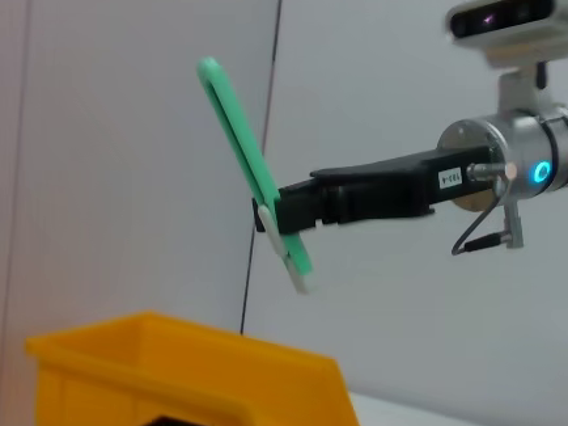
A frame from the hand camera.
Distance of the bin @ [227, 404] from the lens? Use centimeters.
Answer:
About 49.9 cm from the camera.
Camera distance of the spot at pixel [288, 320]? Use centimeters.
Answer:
It's 97.8 cm away.
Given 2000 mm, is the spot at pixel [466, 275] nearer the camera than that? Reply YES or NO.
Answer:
YES
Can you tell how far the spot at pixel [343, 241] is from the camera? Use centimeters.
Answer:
Depth: 95.1 cm.
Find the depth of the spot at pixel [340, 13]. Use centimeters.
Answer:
Maybe 94.1 cm.
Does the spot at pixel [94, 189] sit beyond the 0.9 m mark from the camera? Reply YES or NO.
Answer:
NO
